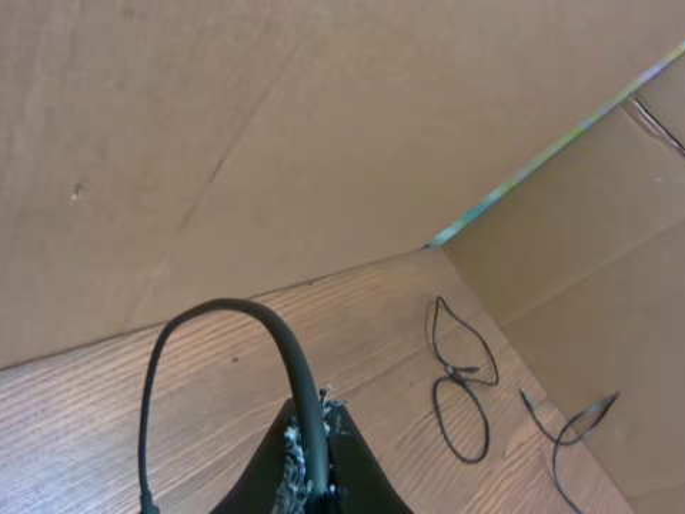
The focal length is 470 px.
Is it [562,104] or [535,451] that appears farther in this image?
[535,451]

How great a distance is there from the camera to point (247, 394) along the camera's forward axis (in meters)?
0.530

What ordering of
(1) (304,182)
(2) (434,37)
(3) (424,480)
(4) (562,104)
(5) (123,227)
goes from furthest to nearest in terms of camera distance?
(4) (562,104) > (3) (424,480) > (1) (304,182) > (2) (434,37) > (5) (123,227)

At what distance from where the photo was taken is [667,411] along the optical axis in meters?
0.833

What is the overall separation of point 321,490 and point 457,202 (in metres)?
0.791

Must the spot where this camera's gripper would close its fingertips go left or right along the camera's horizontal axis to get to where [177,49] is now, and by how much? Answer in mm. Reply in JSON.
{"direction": "left", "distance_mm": 78}

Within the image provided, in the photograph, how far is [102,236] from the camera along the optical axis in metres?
0.325

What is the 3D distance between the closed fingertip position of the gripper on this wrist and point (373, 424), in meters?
0.560

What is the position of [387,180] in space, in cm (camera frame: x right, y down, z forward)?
(5.2, -9.0, 55.0)

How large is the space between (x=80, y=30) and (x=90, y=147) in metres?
0.073

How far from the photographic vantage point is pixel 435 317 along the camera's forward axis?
0.872 meters

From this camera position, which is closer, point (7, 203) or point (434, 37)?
point (7, 203)

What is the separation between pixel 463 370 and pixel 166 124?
0.693 m

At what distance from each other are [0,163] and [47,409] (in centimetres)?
26.5

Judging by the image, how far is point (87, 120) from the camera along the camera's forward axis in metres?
0.234

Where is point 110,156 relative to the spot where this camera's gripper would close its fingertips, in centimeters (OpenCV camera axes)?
(-13.1, -9.3, 17.0)

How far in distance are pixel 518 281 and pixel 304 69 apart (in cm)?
78.0

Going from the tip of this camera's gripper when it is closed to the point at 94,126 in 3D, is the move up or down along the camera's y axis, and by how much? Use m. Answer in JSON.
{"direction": "up", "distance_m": 0.104}

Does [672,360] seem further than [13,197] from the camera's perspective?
Yes

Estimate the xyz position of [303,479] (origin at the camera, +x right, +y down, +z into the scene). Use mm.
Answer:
(-6, 33, 68)

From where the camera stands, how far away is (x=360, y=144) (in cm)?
43.6

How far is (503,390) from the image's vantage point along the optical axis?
0.865m

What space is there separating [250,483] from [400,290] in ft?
2.633

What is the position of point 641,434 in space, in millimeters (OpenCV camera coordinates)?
(544, 324, 865)

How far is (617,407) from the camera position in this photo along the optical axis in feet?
2.896

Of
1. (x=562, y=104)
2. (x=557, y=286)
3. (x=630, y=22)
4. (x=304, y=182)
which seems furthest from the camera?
(x=557, y=286)

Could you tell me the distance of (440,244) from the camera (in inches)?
41.48
